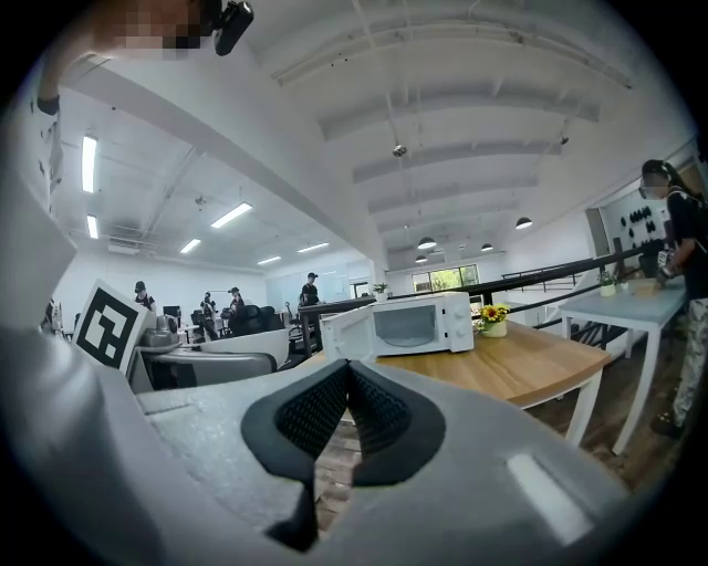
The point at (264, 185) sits 1.338 m from the camera.
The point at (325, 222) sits 2.363 m from the camera.
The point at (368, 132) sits 2.238 m from the camera.
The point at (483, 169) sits 2.966 m from the camera.
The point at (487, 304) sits 1.028 m from the camera.
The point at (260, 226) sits 4.040 m from the camera.
